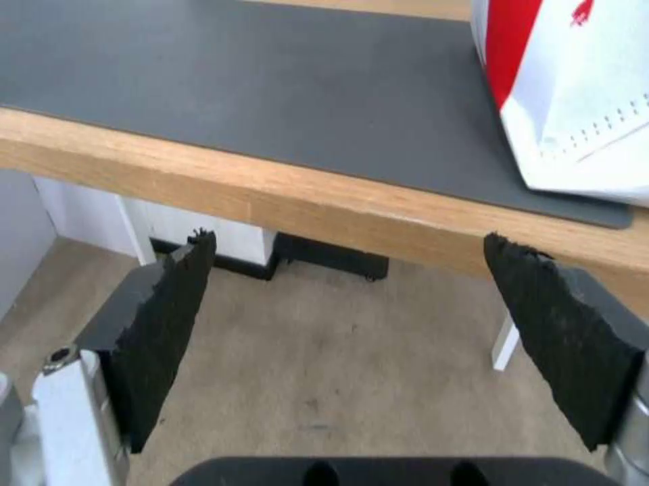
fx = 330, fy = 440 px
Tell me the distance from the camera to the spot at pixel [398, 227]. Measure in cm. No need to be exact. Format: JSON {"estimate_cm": 19}
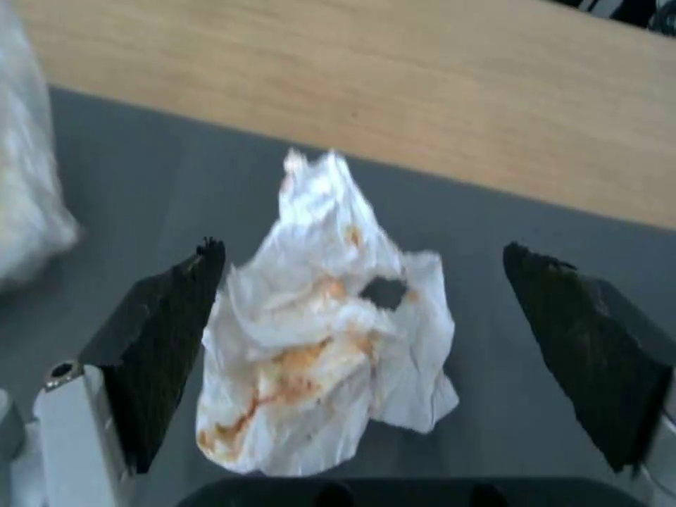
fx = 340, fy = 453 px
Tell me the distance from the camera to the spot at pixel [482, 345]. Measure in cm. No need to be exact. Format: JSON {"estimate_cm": 15}
